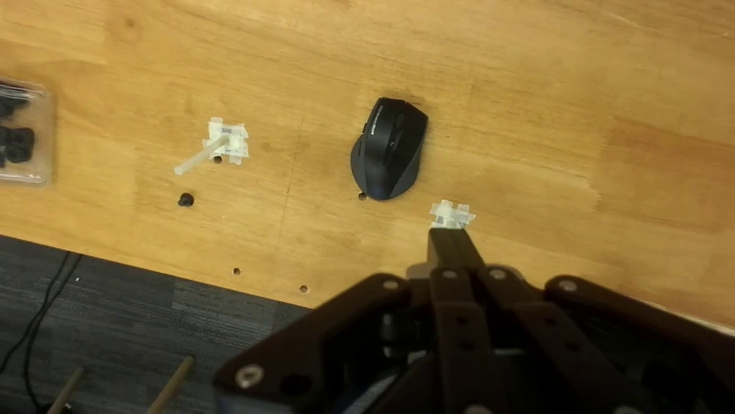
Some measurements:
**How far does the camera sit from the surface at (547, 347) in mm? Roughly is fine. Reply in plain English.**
The surface at (547, 347) lies at roughly 89 mm from the camera.

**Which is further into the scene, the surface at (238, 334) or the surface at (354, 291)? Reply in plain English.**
Seen from the camera, of the surface at (238, 334) and the surface at (354, 291) the further one is the surface at (238, 334).

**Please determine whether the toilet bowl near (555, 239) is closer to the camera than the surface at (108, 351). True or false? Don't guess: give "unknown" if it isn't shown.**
unknown

